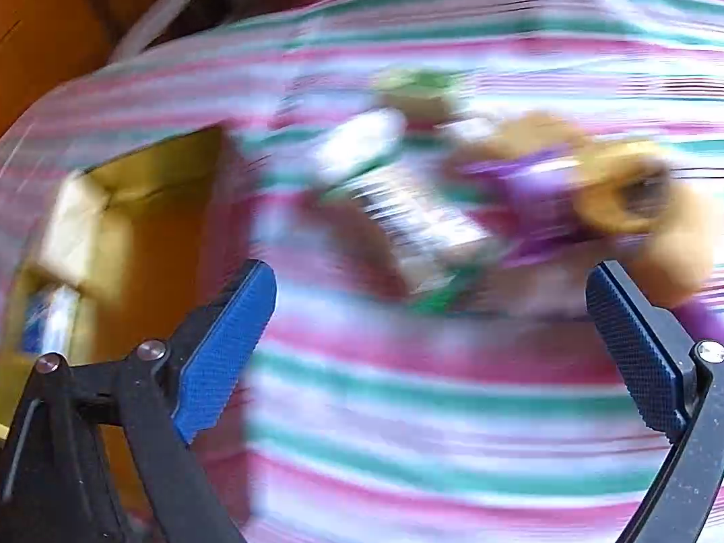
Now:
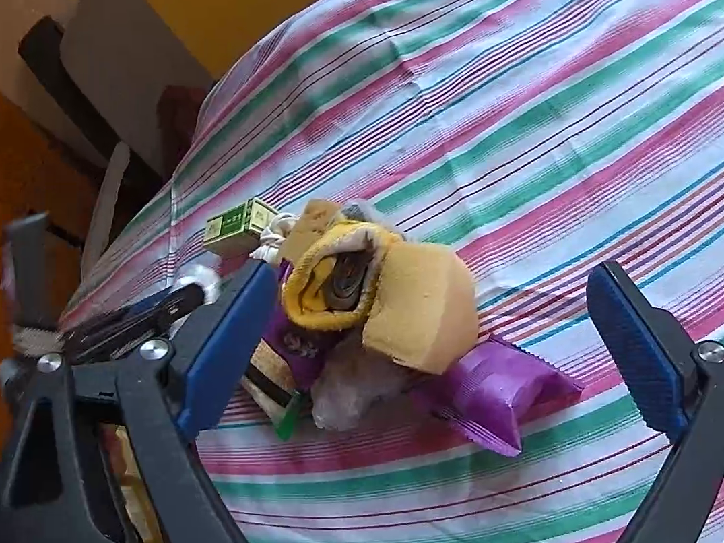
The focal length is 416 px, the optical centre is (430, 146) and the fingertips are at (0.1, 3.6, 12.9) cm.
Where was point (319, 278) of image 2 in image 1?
[621, 181]
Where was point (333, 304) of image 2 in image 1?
[626, 206]
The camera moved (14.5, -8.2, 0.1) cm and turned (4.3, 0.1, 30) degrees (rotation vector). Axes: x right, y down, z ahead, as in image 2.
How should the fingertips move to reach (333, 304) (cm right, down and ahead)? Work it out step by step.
Match in image 1: (626, 206)
Lens distortion: too large to triangulate
Depth by eye ≈ 18.3 cm
Right of the camera ≈ -4.6 cm
Down from the camera ≈ 7.5 cm
From the fingertips = (right, down, depth) - fingertips = (-4.6, 7.5, 18.3) - (0.1, 3.6, 12.9) = (-4.7, 3.9, 5.4) cm
Is that point where the fingertips would close? no
